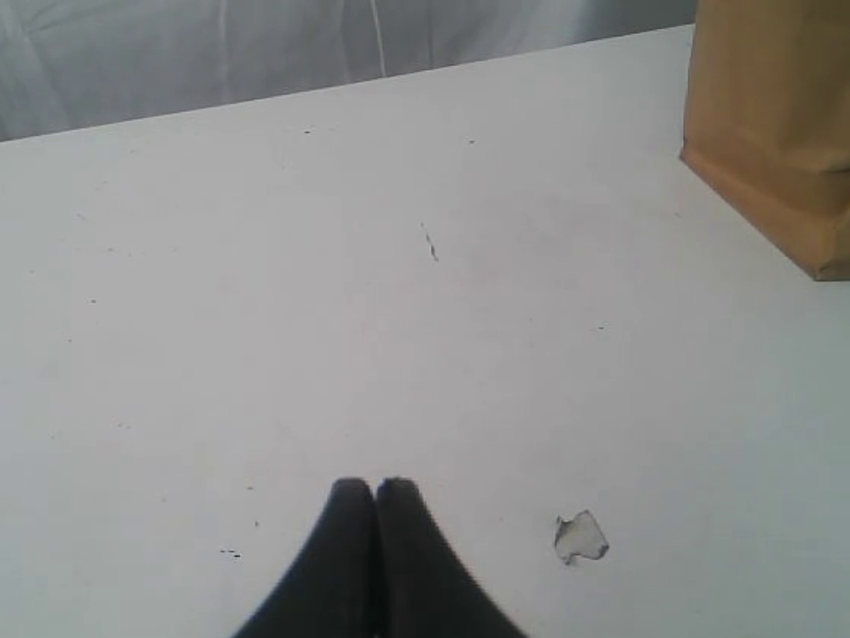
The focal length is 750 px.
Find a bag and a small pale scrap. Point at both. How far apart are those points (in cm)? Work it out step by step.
Bag: pixel (771, 75), depth ≈ 36.4 cm
Small pale scrap: pixel (581, 536), depth ≈ 29.4 cm
Gap across the image ≈ 23.0 cm
Depth gap = 36.4 - 29.4 = 7.0 cm
Straight-line distance = sqrt(gap across the image^2 + depth gap^2) = sqrt(23.0^2 + 7.0^2) = 24.0 cm
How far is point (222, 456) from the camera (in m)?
0.35
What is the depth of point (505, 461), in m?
0.33
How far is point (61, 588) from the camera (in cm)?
30.3
